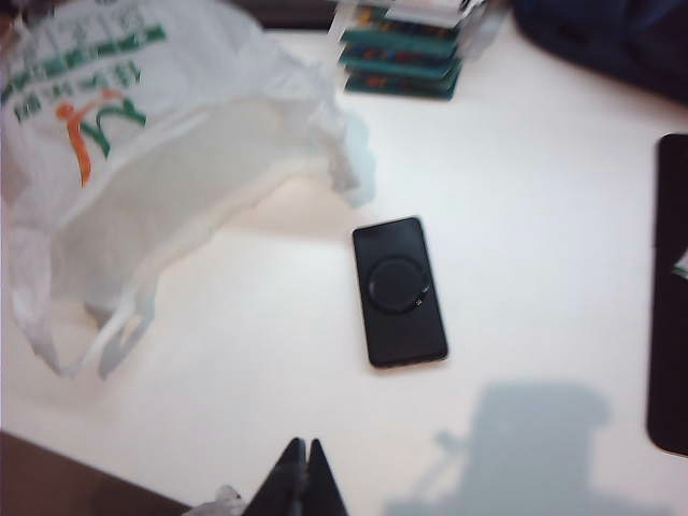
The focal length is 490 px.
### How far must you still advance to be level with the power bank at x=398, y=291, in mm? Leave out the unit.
301

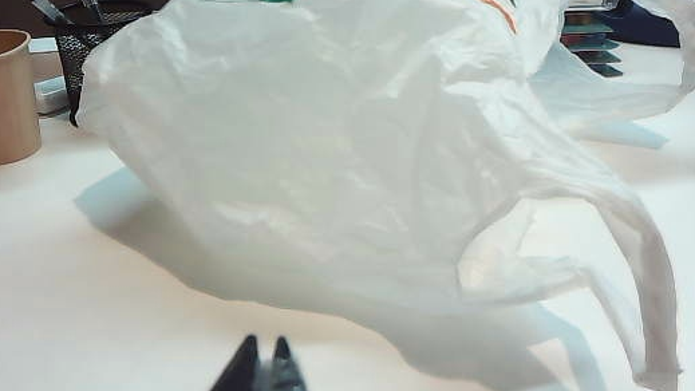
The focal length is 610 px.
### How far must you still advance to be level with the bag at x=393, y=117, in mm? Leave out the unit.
198

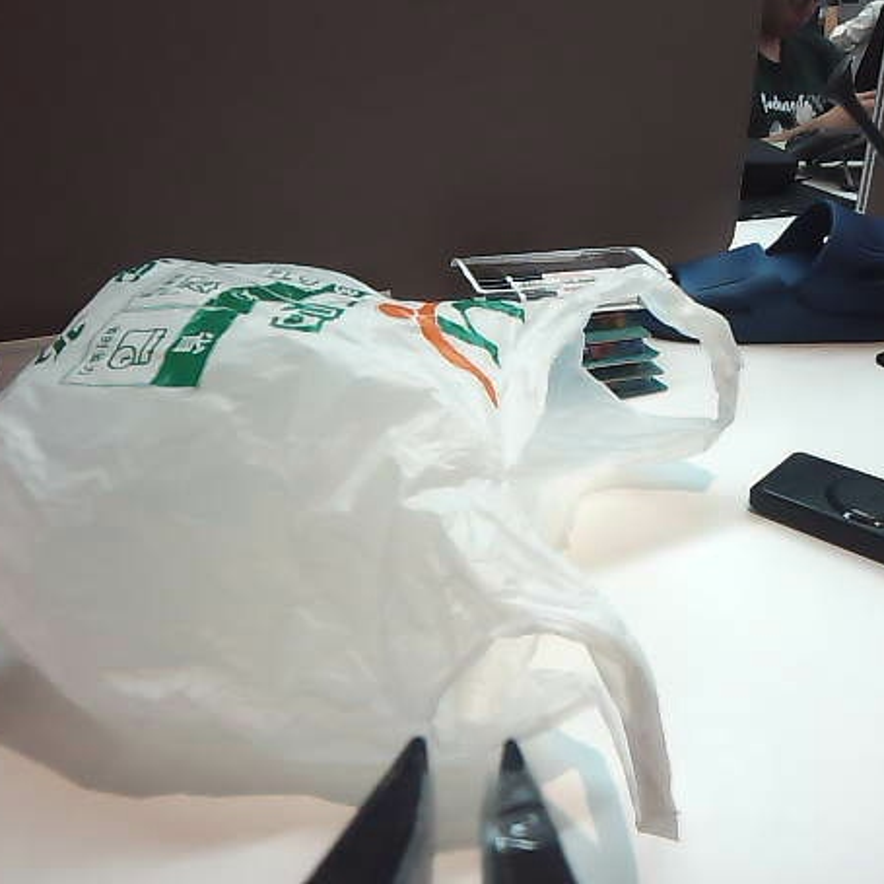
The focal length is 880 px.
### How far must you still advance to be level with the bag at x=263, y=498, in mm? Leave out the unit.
226

